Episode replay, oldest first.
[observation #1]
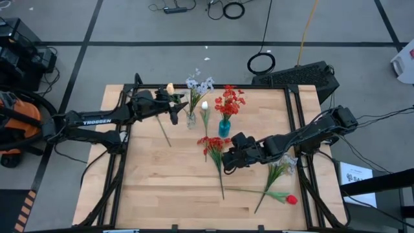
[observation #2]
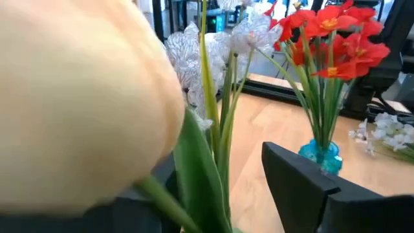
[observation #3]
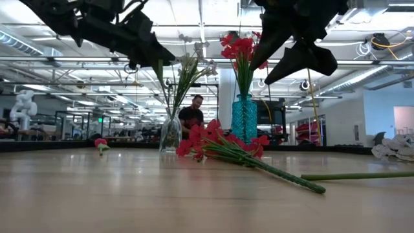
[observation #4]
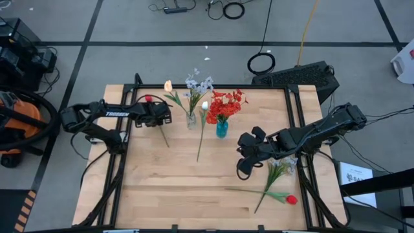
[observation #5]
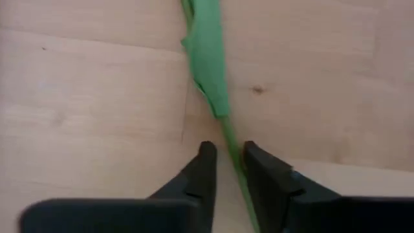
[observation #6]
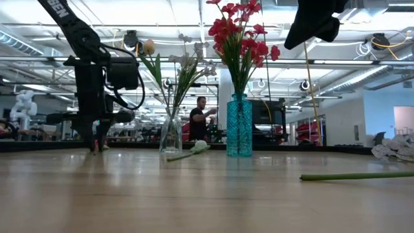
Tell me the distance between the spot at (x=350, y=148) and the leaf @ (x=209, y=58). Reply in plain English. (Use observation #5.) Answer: Straight line: 8.3 cm.
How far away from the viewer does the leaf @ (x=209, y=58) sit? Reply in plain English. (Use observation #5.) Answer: 9.2 cm or so.
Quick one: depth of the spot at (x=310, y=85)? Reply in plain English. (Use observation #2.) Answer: The spot at (x=310, y=85) sits about 23.1 cm away.
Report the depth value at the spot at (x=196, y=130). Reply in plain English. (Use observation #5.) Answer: The depth is 9.9 cm.
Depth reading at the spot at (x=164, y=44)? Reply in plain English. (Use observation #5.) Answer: Somewhere near 9.5 cm.
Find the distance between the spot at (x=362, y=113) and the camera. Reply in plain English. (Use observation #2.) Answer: I'd estimate 54.4 cm.
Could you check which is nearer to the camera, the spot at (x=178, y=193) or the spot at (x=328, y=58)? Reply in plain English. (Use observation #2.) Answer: Should be the spot at (x=178, y=193).
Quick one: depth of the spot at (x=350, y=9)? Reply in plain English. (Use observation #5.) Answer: Looks like 9.5 cm.
